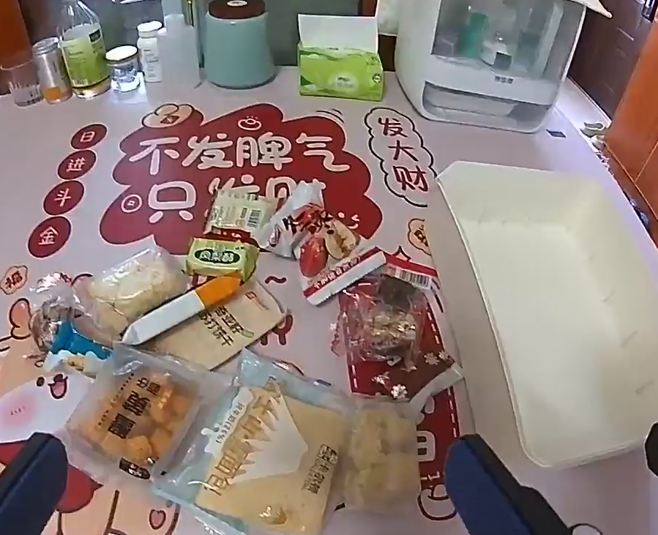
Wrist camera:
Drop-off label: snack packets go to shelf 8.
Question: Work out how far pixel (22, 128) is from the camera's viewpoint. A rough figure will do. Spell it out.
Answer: fifty-nine centimetres

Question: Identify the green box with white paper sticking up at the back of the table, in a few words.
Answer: A tissue box

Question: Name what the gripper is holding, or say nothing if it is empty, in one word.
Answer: Nothing

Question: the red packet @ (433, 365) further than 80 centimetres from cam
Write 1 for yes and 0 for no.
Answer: 0

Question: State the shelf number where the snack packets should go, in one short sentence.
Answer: The snack packets should go to shelf 8.

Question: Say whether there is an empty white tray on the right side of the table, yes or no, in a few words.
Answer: Yes, there is.

